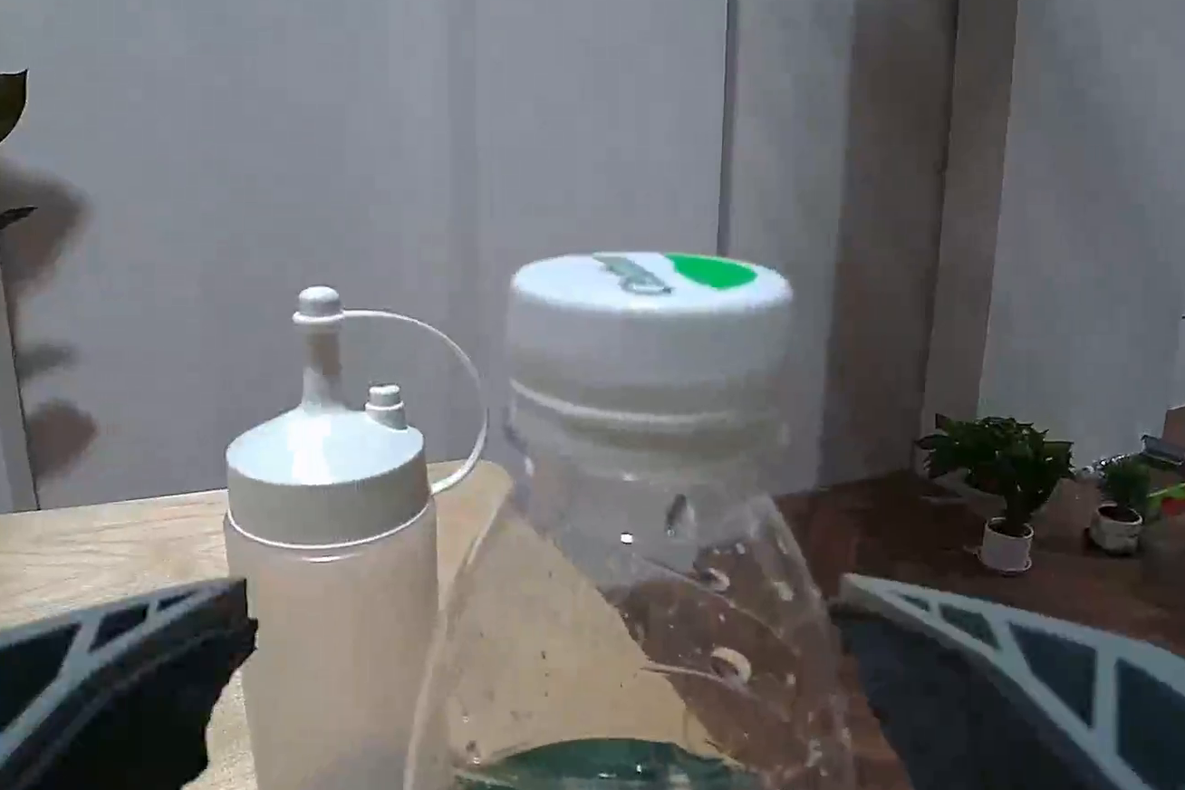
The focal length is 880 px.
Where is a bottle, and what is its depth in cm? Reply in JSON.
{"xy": [629, 757], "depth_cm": 9.5}
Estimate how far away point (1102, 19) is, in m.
2.05
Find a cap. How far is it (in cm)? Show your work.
Position in the image: (331, 470)
Opposite edges: (300, 294), (336, 544)
Size in the image = √((336 − 300)² + (544 − 294)²) = 253 px
Physical size ≈ 5.7 cm
Distance = focal length × physical size ÷ size in the image = 880 × 5.7 ÷ 253 = 19.8 cm
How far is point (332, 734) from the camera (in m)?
0.21
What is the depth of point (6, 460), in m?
1.36
